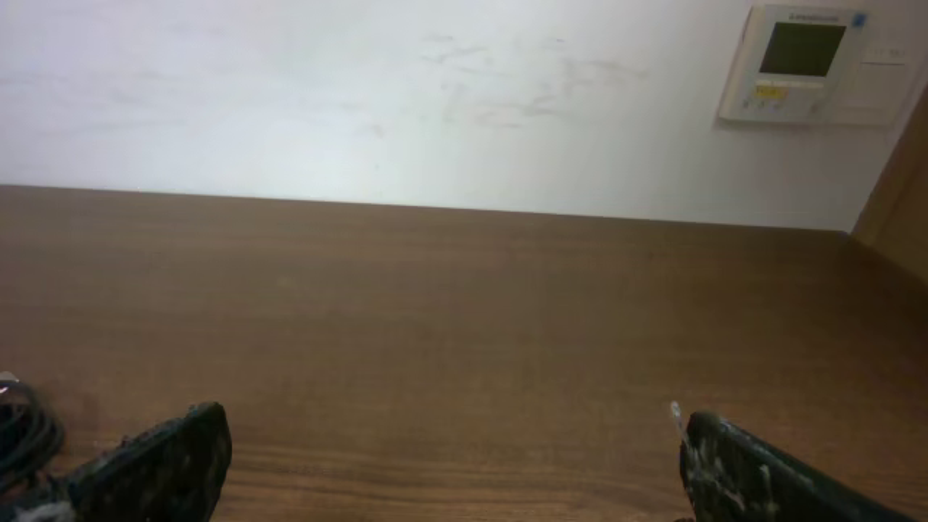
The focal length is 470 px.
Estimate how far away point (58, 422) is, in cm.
29.3
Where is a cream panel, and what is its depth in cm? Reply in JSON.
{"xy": [808, 63], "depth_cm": 55.2}
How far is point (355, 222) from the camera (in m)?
0.577
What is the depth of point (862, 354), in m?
0.408
